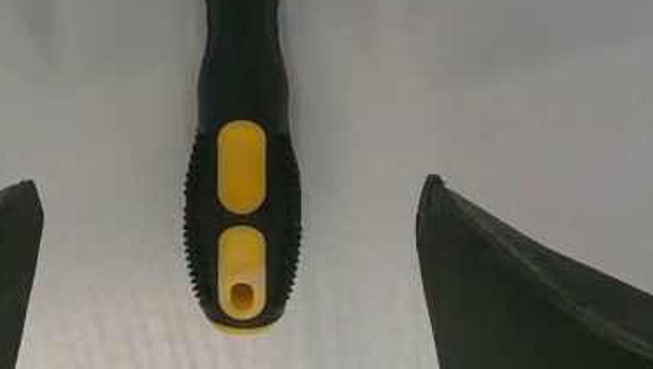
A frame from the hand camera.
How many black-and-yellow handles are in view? One
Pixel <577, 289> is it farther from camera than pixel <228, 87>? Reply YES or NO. NO
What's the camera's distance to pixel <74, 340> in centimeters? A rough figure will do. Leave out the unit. 19
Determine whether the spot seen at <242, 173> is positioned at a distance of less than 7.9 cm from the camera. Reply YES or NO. NO
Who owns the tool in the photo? The photo can't show who owns it.
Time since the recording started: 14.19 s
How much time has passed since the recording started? 14.19 s have passed since the recording started.
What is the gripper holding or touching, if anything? Nothing
